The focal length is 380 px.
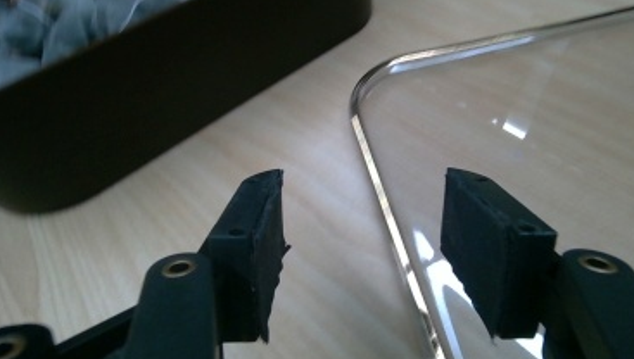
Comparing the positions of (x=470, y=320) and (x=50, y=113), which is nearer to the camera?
(x=470, y=320)

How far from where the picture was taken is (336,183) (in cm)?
16.8

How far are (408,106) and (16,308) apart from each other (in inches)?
7.54

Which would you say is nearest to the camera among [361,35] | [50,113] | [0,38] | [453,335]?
[453,335]

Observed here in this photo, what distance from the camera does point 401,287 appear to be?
0.137 meters

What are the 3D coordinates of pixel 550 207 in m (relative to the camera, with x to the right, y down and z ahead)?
(0.093, 0.011, 0.146)

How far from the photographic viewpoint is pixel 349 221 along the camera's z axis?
156mm

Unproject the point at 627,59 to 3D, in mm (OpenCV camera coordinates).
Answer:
(164, -63, 188)

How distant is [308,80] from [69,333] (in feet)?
0.522

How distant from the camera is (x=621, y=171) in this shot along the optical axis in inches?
5.94

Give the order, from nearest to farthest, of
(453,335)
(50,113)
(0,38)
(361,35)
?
(453,335) < (50,113) < (0,38) < (361,35)

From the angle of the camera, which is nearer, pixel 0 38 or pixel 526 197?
pixel 526 197

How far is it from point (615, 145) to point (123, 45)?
21.1 centimetres

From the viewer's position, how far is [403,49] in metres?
0.218

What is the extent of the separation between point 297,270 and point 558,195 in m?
0.109

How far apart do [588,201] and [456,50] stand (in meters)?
0.109

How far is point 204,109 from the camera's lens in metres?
0.192

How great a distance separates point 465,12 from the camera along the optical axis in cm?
23.2

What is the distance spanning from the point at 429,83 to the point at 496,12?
0.263 feet

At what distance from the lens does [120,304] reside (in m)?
0.149

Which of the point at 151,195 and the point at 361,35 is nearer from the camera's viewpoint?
the point at 151,195

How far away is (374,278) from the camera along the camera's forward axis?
0.460ft

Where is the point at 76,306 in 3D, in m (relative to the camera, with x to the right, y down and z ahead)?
(-0.093, 0.049, 0.150)
